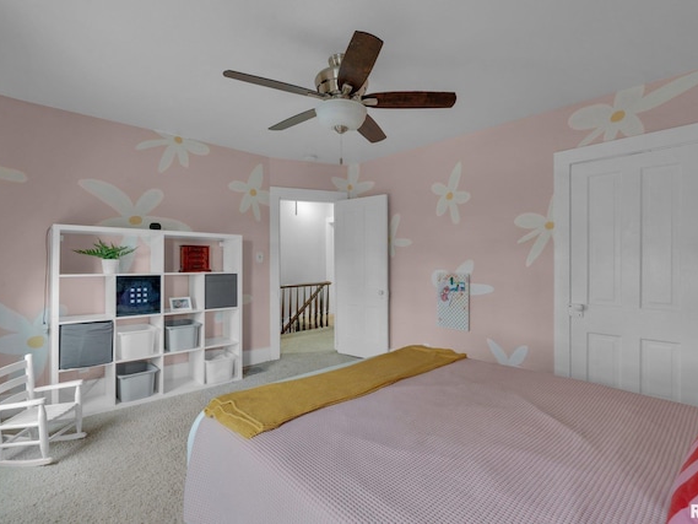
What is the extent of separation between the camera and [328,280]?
842cm

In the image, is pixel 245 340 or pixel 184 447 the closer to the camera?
pixel 184 447

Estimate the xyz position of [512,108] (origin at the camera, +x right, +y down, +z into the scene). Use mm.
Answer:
(1315, -1235, 2972)

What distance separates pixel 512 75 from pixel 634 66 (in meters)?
0.73

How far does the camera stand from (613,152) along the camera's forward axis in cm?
265

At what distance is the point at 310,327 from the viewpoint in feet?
21.9

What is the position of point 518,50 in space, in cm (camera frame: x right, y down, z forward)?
(100, -124, 217)

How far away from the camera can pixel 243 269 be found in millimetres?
4152

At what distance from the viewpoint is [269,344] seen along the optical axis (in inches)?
171

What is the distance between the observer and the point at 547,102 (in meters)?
2.85

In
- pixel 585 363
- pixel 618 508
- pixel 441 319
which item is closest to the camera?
pixel 618 508

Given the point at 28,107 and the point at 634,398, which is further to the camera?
the point at 28,107

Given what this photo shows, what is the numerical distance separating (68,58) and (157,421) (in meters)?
2.47

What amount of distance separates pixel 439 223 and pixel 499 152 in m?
0.88

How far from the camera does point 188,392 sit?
3368mm

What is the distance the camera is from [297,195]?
4468 mm

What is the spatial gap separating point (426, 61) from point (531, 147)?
137cm

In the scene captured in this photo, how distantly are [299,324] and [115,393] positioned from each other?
145 inches

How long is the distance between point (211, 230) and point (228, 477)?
293 cm

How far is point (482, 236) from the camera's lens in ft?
11.4

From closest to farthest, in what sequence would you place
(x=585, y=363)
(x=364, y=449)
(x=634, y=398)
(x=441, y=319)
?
(x=364, y=449) < (x=634, y=398) < (x=585, y=363) < (x=441, y=319)

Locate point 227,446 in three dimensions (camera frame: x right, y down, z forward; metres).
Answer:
(-0.46, 0.70, 1.43)

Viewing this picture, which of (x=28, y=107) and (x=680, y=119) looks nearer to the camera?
(x=680, y=119)
